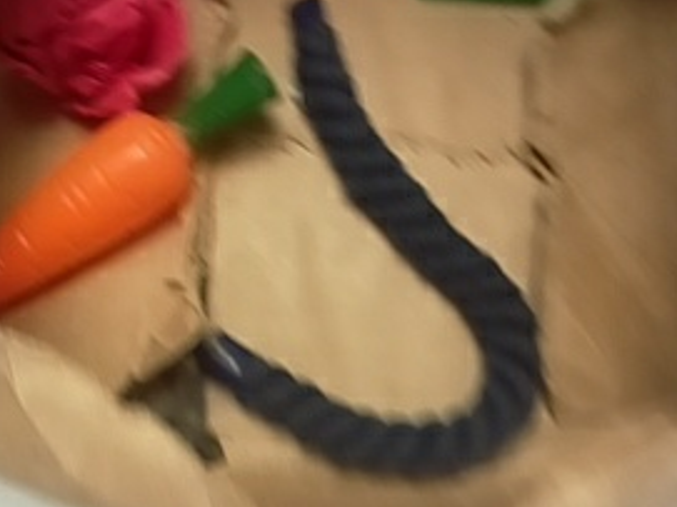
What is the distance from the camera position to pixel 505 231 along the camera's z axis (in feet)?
0.869

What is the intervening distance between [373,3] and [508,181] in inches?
2.87

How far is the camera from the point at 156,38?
0.243 m

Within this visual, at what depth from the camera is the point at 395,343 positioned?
9.88 inches

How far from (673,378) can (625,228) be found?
0.162 ft

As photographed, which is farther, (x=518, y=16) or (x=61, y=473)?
(x=518, y=16)

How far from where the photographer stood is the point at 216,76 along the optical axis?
0.792ft

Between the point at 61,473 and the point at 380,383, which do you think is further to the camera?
the point at 380,383

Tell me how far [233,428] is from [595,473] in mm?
128

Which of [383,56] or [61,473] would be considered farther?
[383,56]

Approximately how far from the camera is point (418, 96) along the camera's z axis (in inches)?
10.73

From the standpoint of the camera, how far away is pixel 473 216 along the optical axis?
0.265 m

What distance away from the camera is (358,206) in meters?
0.259

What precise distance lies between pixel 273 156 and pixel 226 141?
16 mm

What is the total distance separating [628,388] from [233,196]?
0.135 m

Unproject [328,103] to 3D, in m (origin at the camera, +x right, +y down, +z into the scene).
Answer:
(-0.003, -0.046, 0.257)

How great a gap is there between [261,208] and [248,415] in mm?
64

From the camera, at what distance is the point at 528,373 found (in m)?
0.246

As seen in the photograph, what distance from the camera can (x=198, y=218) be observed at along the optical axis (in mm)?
247

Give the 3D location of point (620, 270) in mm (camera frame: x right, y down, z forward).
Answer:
(89, 5, 266)

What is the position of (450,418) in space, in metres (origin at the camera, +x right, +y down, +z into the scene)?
(0.033, 0.047, 0.239)
